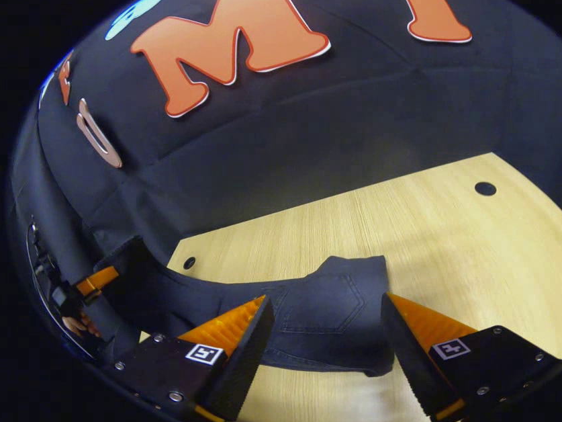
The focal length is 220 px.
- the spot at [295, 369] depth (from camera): 24.0 centimetres
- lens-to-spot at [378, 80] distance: 30.3 centimetres
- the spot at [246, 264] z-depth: 52.1 centimetres
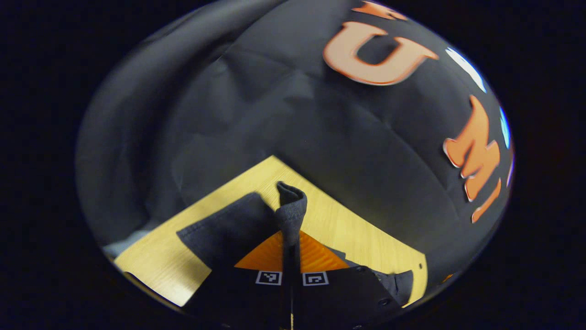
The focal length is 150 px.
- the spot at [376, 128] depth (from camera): 24.4 centimetres
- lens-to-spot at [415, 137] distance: 21.8 centimetres
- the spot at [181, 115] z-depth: 35.1 centimetres
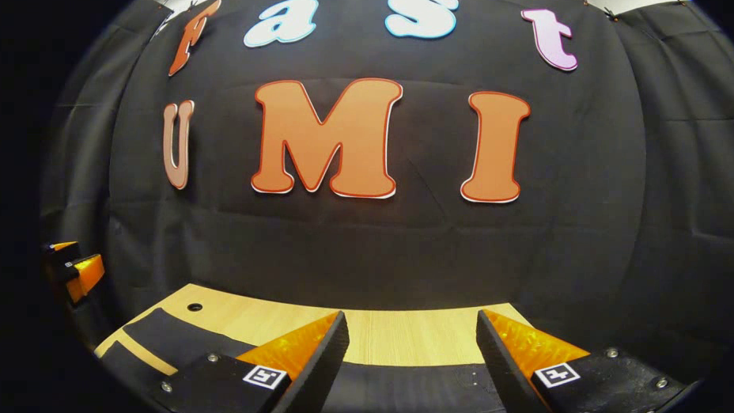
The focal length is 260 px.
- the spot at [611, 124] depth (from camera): 43.4 centimetres
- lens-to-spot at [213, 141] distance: 56.7 centimetres
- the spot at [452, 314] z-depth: 61.4 centimetres
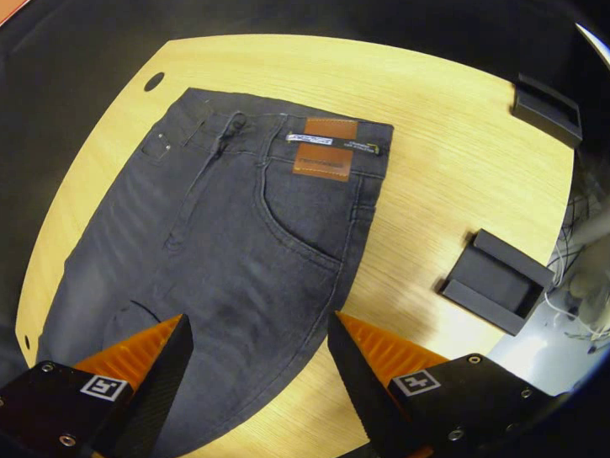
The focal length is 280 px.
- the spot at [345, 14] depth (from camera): 43.8 centimetres
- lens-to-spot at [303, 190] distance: 19.4 centimetres
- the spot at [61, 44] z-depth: 20.8 centimetres
